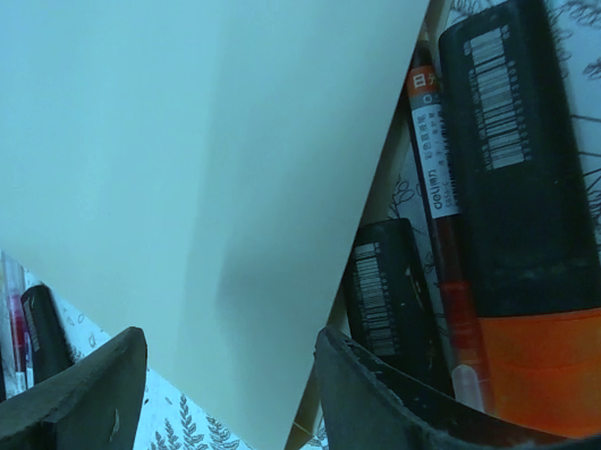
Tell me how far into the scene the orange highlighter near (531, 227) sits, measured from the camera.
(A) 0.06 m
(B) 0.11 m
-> B
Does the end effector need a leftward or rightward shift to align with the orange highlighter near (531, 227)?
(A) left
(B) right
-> B
